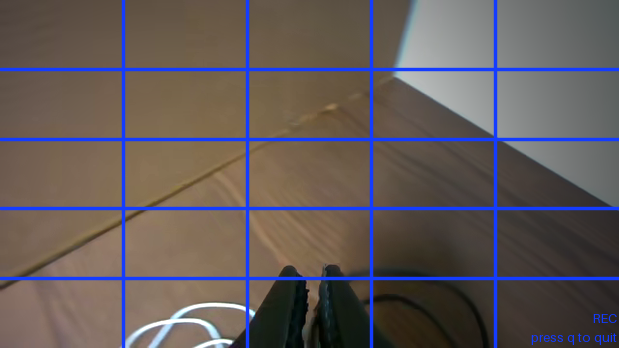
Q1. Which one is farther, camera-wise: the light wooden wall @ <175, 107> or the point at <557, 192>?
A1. point at <557, 192>

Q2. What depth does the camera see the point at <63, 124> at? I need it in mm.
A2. 248

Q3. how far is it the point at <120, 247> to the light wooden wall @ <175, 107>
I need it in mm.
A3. 156

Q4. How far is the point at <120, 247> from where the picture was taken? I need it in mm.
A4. 322

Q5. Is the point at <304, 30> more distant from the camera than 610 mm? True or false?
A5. False.

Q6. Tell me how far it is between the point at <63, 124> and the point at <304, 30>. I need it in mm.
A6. 248

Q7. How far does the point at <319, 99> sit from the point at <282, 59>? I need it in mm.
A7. 101

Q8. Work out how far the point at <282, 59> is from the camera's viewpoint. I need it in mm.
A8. 357

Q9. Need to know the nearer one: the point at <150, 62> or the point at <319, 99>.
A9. point at <150, 62>

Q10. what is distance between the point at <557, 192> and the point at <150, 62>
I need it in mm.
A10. 487

